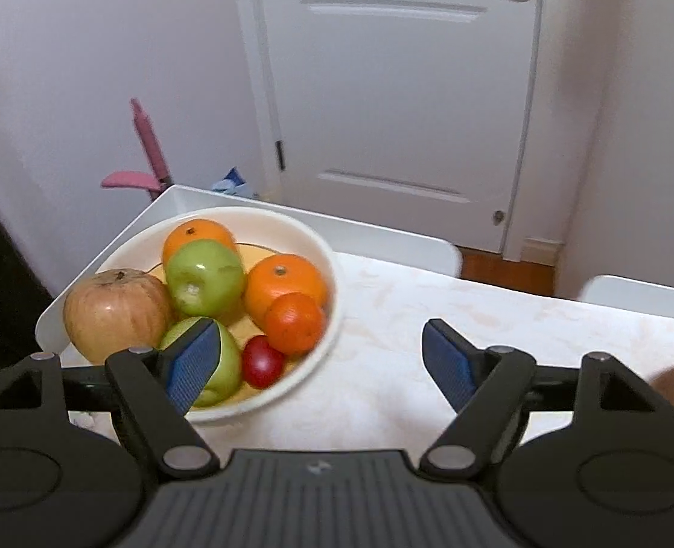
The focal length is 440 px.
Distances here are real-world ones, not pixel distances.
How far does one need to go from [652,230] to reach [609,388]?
65.4cm

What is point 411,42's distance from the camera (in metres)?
1.051

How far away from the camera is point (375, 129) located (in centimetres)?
127.9

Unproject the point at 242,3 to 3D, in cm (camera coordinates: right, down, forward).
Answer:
(-26.9, -77.1, 110.5)

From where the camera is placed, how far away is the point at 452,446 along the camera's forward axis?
64 mm

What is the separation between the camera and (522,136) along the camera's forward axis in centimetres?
112.0

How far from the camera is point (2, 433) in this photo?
0.176ft

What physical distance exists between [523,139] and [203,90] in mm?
886

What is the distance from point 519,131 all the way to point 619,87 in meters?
0.348

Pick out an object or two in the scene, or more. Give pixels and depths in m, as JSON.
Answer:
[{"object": "pink-handled broom", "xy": [151, 142], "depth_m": 0.519}, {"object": "small deep-orange mandarin", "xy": [294, 324], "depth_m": 0.273}, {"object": "white round ceramic bowl", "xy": [311, 235], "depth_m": 0.357}, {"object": "table", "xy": [523, 332], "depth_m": 0.317}]

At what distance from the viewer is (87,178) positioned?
2.673 feet

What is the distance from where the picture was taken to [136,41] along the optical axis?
820 mm

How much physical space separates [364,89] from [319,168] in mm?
341

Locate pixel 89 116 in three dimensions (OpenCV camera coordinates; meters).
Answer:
(-0.504, -0.308, 0.775)

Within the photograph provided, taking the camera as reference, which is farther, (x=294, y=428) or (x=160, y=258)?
(x=160, y=258)

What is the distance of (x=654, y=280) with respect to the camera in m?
0.537

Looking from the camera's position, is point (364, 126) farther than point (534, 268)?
No

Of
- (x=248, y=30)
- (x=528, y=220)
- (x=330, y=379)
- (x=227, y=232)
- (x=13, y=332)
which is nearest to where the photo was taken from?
(x=330, y=379)
